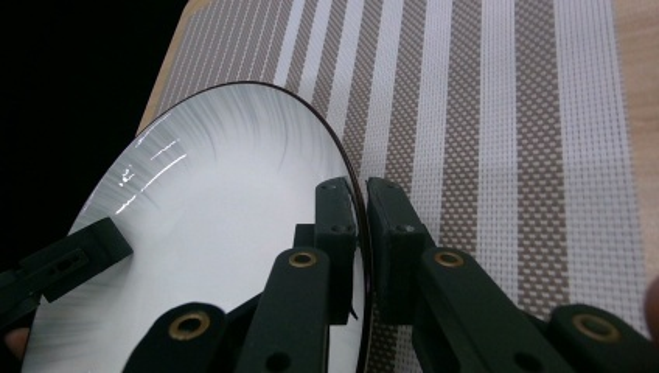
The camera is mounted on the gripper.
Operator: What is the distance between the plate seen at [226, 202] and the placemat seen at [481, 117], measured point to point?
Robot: Going straight from the plate seen at [226, 202] to the placemat seen at [481, 117] covers 12.0 cm.
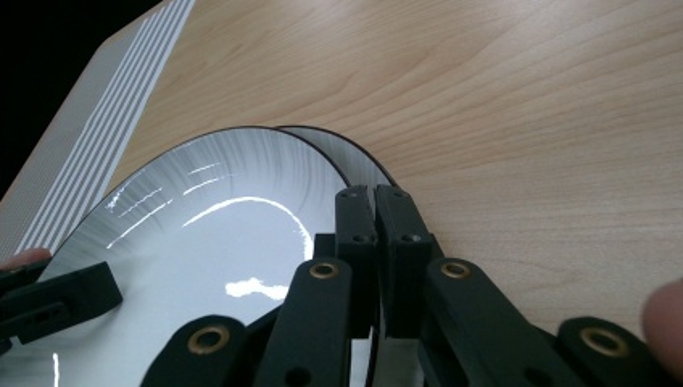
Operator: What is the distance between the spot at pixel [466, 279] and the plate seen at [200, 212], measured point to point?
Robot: Going straight from the spot at pixel [466, 279] to the plate seen at [200, 212] covers 15.8 cm.
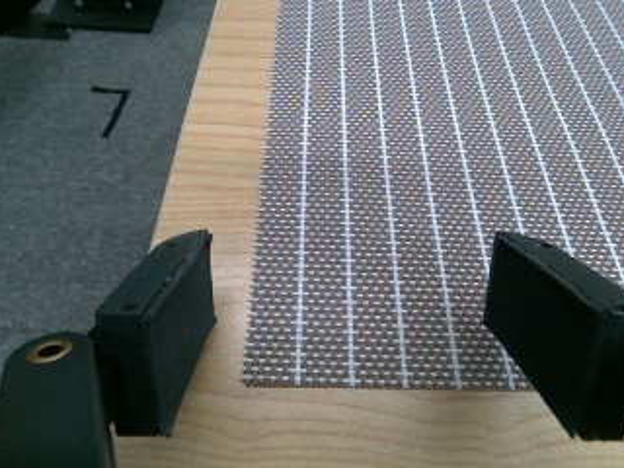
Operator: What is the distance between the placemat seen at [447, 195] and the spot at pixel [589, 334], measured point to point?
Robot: Going straight from the placemat seen at [447, 195] to the spot at pixel [589, 334] covers 7.0 cm.
